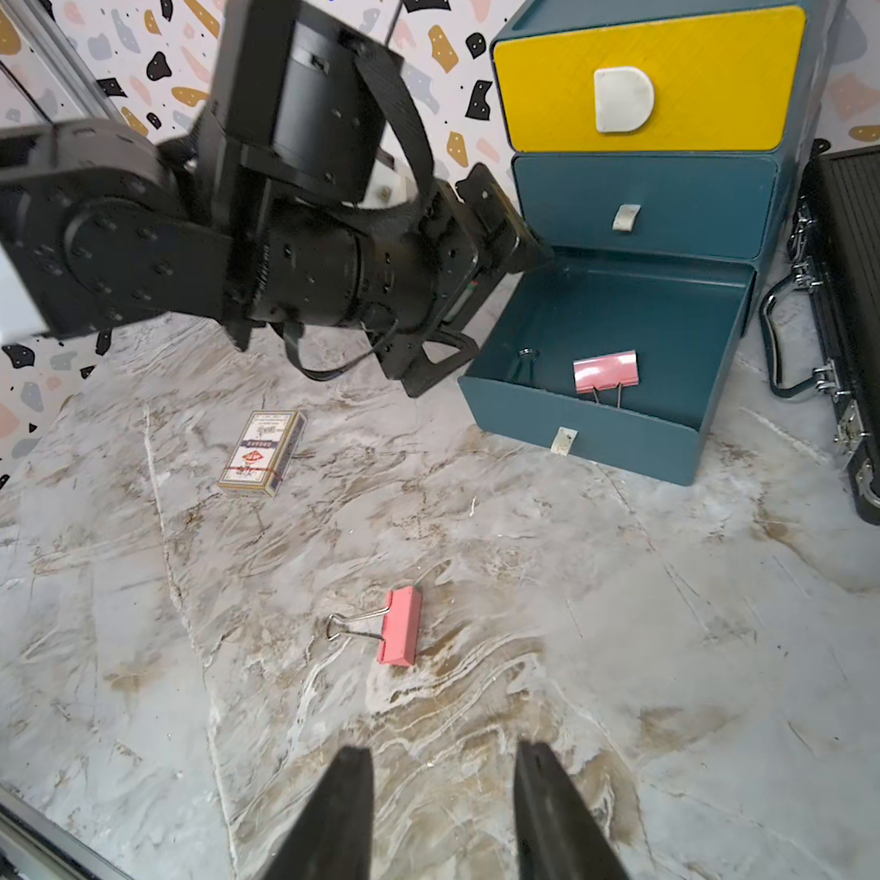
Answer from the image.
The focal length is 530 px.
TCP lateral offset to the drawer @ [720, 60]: 150 mm right
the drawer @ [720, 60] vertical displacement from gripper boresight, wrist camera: 146 mm up
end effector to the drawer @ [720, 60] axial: 296 mm
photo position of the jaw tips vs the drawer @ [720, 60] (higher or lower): lower
